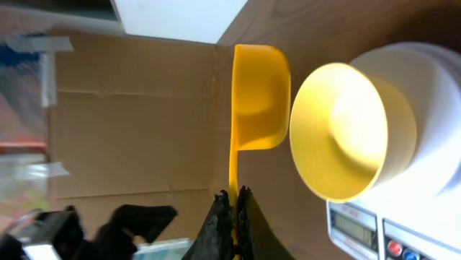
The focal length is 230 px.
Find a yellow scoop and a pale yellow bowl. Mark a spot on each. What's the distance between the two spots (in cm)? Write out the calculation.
Yellow scoop: at (261, 86), depth ≈ 11.4 cm
Pale yellow bowl: at (353, 123), depth ≈ 22.5 cm
Gap across the image ≈ 10.6 cm
Depth gap = 22.5 - 11.4 = 11.1 cm
Distance = √(gap across the image² + depth gap²) = √(10.6² + 11.1²) = 15.3 cm
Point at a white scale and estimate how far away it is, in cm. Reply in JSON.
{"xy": [399, 224], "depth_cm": 20.4}
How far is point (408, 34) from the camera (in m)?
0.22
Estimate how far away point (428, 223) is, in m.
0.18
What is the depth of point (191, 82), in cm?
94.0
